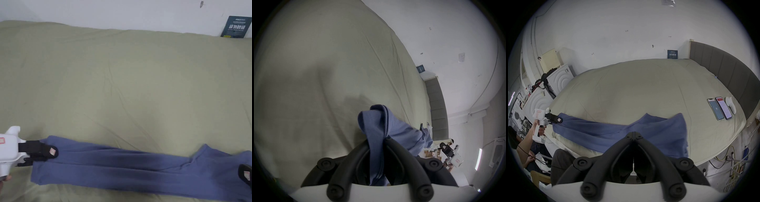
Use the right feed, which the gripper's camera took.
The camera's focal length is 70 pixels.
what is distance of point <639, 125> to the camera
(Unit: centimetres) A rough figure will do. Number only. 27
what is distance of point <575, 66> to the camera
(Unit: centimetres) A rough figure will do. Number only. 112
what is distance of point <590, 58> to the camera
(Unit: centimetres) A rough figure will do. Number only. 104
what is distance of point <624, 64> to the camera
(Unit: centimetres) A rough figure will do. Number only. 86
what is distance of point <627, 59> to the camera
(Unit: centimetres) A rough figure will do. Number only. 106
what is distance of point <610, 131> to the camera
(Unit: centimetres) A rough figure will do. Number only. 27
